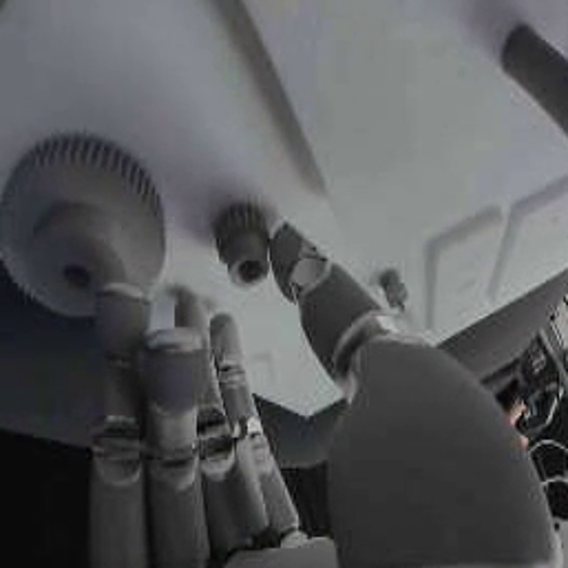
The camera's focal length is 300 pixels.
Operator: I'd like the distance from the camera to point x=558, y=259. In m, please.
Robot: 0.226 metres
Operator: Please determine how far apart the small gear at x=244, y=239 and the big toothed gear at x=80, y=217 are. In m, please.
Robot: 0.056 metres
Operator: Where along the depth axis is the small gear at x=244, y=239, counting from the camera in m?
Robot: 0.110 metres
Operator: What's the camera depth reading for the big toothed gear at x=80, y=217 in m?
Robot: 0.078 metres
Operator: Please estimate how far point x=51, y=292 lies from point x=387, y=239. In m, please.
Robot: 0.152 metres
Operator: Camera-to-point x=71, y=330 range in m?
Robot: 0.135 metres
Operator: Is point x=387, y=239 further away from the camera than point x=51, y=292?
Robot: Yes
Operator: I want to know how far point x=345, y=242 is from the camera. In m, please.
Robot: 0.148 metres
